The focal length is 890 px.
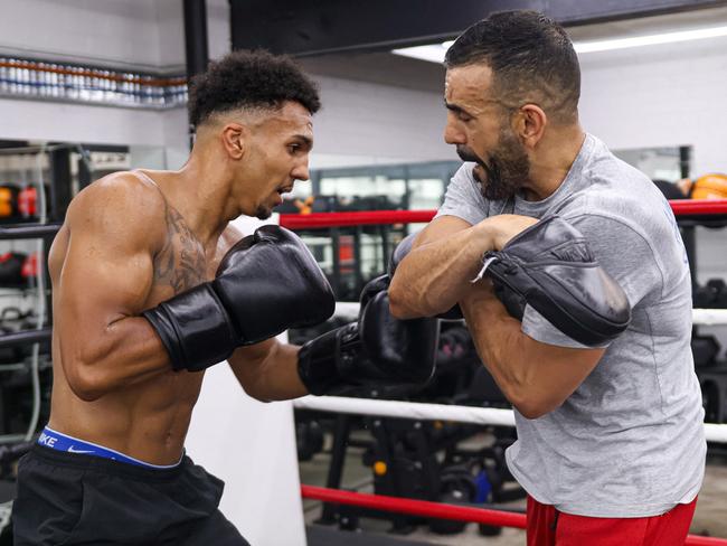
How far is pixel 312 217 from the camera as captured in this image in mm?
2529

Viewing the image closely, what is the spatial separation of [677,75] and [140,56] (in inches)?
148

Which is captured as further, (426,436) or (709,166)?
(709,166)

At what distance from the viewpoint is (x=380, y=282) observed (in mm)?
1802

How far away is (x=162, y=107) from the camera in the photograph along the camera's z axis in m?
6.16

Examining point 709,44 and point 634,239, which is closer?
point 634,239

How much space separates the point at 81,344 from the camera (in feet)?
4.46

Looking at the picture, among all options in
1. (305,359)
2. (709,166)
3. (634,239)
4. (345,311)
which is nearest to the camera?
(634,239)

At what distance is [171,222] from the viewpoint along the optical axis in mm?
1549

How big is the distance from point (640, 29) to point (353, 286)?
8.80ft

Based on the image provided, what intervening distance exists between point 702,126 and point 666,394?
5.45 metres

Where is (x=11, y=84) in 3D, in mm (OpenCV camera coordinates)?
(-2030, -1088, 5117)

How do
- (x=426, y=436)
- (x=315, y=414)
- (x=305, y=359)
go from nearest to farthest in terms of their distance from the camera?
(x=305, y=359) < (x=426, y=436) < (x=315, y=414)

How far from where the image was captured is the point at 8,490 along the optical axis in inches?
126

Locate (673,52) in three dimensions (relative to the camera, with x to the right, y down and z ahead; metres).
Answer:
(2.19, -1.56, 6.27)

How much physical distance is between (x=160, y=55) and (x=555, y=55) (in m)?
5.36

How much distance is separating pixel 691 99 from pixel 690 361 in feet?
17.7

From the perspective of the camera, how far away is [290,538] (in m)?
2.42

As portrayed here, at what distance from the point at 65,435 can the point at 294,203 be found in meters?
4.47

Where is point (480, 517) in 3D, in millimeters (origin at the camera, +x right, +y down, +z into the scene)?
(291, 608, 2207)

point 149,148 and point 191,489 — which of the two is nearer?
point 191,489

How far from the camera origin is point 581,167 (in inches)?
50.3

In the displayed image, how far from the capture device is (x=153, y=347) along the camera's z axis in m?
1.37
